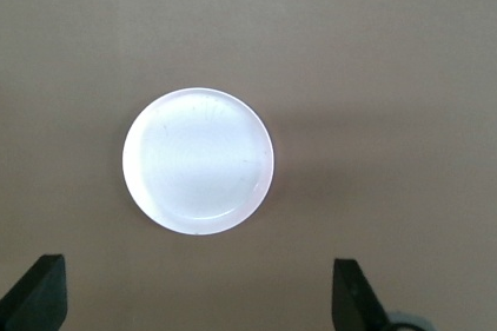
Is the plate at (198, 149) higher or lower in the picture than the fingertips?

higher

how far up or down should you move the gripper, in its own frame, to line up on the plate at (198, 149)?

4.5 cm down

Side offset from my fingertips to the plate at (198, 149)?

3.0 cm to the left

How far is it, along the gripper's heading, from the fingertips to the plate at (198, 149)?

about 40.8 cm

